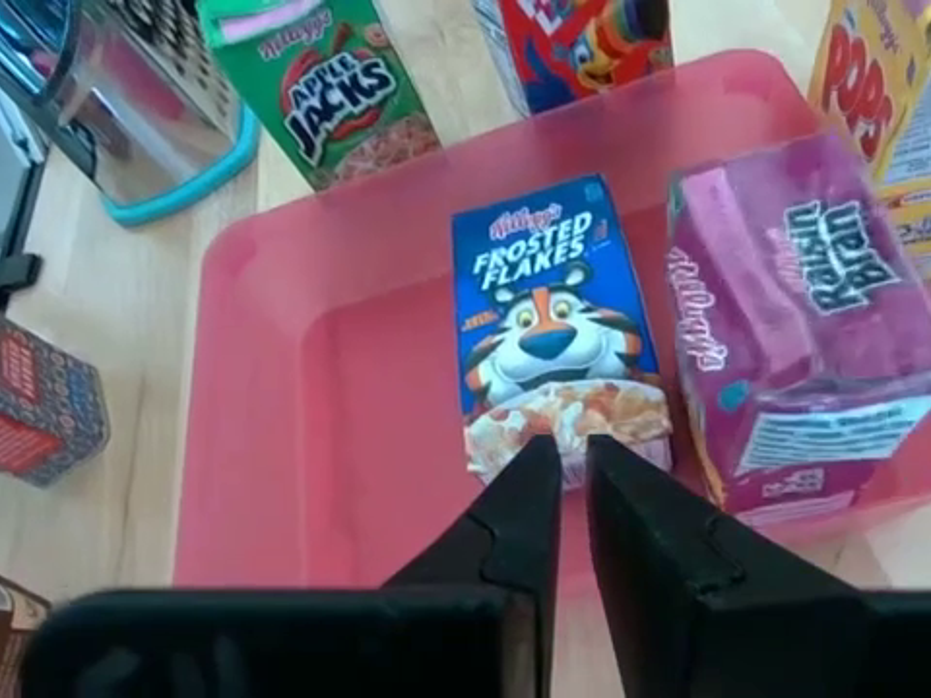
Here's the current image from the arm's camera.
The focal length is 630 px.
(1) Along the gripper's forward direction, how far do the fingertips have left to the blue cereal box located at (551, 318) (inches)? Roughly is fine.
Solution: 5 inches
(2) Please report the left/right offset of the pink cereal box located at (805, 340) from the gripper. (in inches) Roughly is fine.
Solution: right: 2 inches
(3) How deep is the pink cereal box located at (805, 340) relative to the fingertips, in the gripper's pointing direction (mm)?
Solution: 27 millimeters
